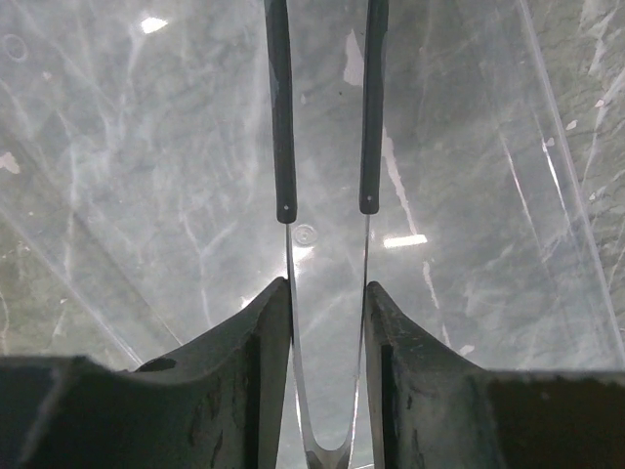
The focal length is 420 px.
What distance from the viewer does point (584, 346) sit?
22.3 cm

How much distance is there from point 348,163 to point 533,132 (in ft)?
0.272

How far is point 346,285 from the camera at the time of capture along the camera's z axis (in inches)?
8.88

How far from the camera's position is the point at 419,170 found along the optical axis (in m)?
0.192

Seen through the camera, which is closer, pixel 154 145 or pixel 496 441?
pixel 496 441

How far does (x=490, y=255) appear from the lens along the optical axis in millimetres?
206

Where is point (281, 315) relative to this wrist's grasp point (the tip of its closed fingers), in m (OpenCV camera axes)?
(-0.015, 0.004, -0.030)

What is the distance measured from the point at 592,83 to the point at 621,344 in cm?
14.6

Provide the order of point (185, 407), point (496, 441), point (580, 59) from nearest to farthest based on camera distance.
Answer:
point (496, 441)
point (185, 407)
point (580, 59)

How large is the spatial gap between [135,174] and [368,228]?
0.117 m

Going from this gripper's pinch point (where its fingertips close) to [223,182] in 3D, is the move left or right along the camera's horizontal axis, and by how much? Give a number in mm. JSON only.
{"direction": "left", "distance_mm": 49}

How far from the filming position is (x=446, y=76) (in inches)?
6.78

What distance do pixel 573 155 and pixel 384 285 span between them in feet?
0.358

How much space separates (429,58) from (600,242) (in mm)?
123

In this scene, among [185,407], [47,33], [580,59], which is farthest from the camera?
[47,33]

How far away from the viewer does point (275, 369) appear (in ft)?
0.353

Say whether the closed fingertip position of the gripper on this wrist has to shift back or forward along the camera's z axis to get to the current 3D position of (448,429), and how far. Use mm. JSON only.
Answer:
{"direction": "back", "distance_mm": 111}

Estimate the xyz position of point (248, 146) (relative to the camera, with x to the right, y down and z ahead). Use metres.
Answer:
(-0.029, -0.041, 0.198)

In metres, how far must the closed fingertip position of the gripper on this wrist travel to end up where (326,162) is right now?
0.070

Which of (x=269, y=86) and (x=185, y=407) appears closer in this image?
(x=185, y=407)

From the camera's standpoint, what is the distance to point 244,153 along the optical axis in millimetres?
200

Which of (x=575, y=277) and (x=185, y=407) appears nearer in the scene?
(x=185, y=407)

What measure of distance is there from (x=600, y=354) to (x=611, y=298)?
0.038m

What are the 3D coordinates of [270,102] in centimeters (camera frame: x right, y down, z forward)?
(-1.8, -5.8, 18.8)

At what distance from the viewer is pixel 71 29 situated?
0.611 ft

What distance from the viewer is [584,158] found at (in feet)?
0.586

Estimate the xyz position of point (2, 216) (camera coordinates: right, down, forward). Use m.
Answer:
(-0.163, -0.010, 0.235)
